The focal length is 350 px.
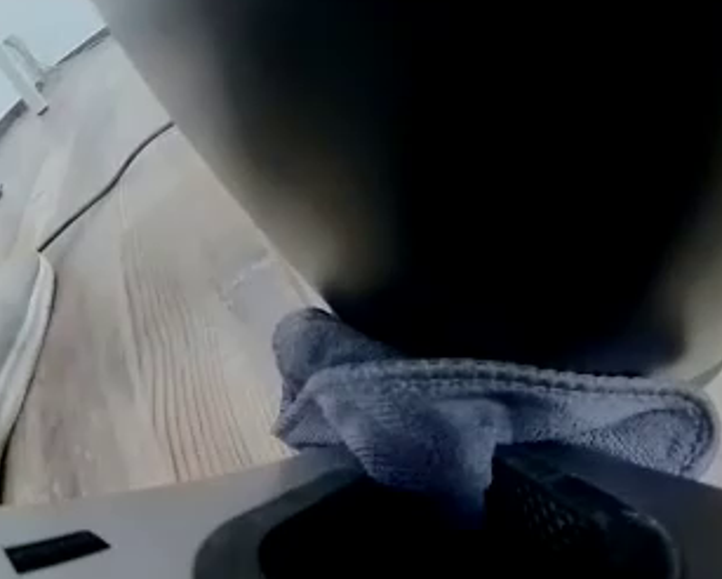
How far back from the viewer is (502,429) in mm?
84

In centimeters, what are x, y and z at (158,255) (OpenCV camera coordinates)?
(-14.4, -2.2, 24.6)

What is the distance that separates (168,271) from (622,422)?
0.255 meters

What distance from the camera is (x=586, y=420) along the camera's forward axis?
3.14 inches

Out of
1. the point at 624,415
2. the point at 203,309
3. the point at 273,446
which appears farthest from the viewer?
the point at 203,309

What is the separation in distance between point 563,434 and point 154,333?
0.217 metres

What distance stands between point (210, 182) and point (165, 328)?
12.3cm

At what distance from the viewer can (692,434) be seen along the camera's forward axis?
73 mm

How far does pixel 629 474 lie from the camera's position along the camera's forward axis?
58 mm

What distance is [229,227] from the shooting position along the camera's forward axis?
0.758ft

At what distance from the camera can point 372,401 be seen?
8.7 centimetres

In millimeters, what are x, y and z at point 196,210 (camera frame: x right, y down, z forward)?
(-122, -55, 257)

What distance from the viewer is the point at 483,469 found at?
0.082 m

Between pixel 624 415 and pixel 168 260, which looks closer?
pixel 624 415

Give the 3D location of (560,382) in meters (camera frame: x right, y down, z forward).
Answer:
(0.049, 0.024, 0.078)

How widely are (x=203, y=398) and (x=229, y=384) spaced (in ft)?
0.053

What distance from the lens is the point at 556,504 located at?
59 mm

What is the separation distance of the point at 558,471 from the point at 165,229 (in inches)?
11.12

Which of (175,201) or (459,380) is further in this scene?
(175,201)

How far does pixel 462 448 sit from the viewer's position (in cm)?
8.1

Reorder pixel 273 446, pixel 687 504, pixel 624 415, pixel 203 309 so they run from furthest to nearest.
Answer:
pixel 203 309 → pixel 273 446 → pixel 624 415 → pixel 687 504

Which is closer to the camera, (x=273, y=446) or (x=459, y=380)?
(x=459, y=380)

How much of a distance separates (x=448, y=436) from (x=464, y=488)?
1.4 centimetres
